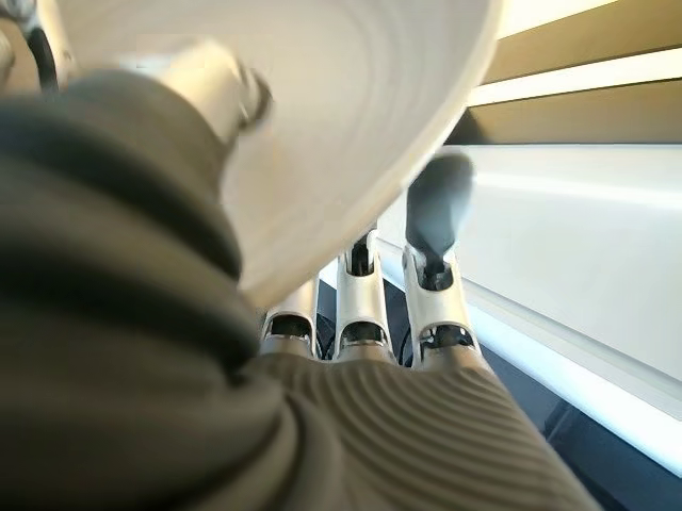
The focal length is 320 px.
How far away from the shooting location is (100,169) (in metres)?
0.048

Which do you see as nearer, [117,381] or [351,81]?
[117,381]

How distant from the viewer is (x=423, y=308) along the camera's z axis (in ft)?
0.316

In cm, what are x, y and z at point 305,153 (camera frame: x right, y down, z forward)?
(-0.3, -3.8, 11.4)

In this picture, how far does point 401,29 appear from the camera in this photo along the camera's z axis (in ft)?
0.373

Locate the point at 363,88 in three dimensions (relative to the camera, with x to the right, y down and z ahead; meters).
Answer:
(0.018, -0.062, 0.116)

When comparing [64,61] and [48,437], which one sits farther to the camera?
[64,61]

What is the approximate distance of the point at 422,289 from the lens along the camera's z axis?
0.102m

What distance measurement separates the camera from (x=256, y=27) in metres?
0.141

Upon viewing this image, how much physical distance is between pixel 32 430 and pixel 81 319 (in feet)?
0.045

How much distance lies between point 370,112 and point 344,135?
0.012 metres

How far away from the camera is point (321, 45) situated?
126 millimetres

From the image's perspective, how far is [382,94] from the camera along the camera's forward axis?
0.112 meters

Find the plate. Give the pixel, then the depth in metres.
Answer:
[352,129], 0.113 metres

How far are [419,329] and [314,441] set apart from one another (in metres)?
0.052

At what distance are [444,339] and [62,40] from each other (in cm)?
22.4

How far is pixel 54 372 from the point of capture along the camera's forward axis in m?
0.039
